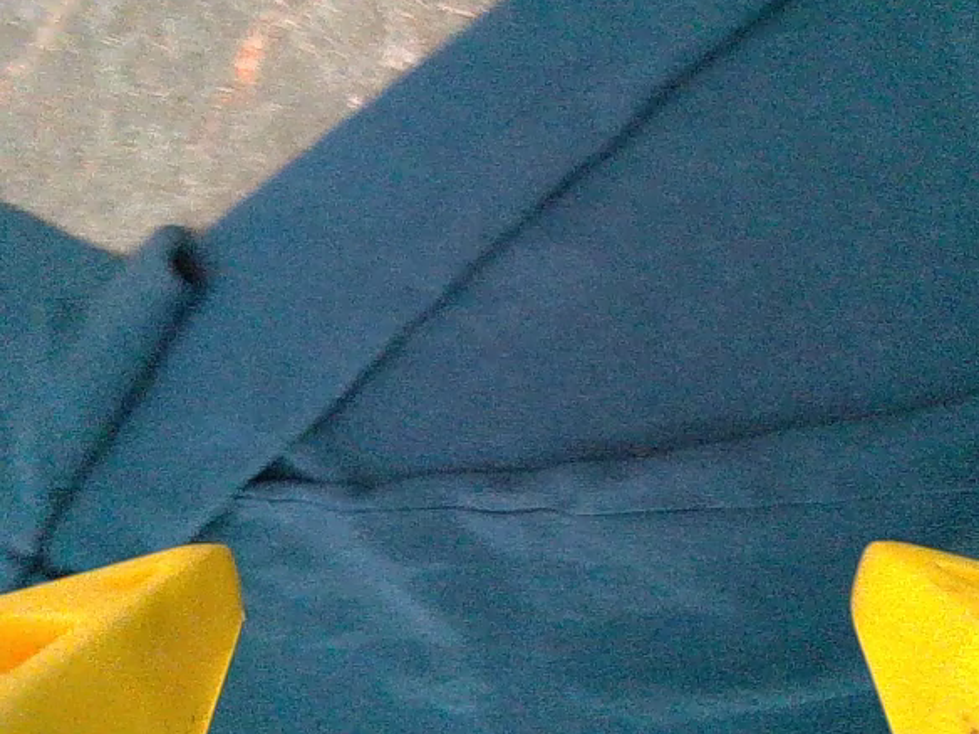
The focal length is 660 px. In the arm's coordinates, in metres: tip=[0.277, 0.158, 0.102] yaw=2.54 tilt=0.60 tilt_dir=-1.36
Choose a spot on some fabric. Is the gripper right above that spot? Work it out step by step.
Fabric: at (668, 304)
Where the gripper would land: (693, 447)
Error right in the image ≈ -0.006 m
Error up in the image ≈ 0.037 m
Image right, in the arm's axes = (cos(yaw), sin(yaw)) = (cos(2.54), sin(2.54)) = (-0.824, 0.566)
Image up, in the arm's axes = (-sin(yaw), cos(yaw)) = (-0.566, -0.824)
Move = error right · image right + error up · image up = -0.006 · (-0.824, 0.566) + 0.037 · (-0.566, -0.824) = (-0.016, -0.034) m
Target = tip + move = (0.277, 0.158) + (-0.016, -0.034) = (0.261, 0.124) m
Length of the move = √((-0.016)² + (-0.034)²) = 0.038 m
Lined up (within 0.02 m)? 0.038 ≥ 0.02, so no
